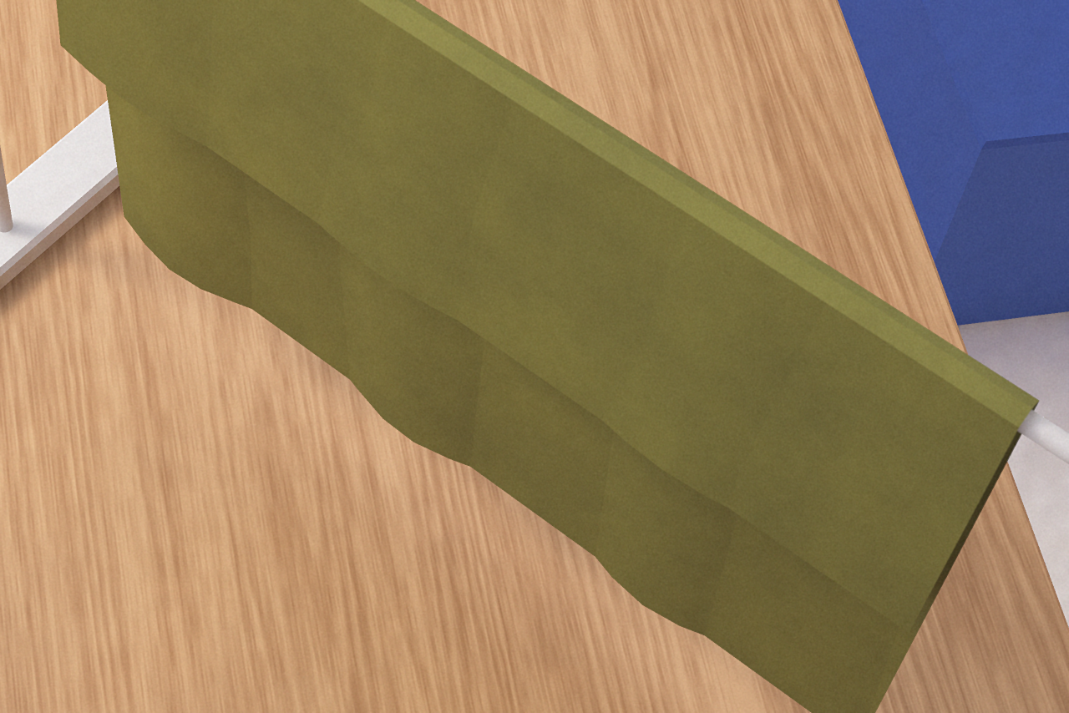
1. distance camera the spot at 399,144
0.666 meters.
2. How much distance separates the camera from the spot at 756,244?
0.598 meters.
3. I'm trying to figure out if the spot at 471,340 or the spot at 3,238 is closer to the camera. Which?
The spot at 471,340.
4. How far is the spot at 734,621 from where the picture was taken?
0.771 meters.
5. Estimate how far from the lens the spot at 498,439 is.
0.792 meters.
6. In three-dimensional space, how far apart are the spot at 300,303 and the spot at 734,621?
0.195 meters.
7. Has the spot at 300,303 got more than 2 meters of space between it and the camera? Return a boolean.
False
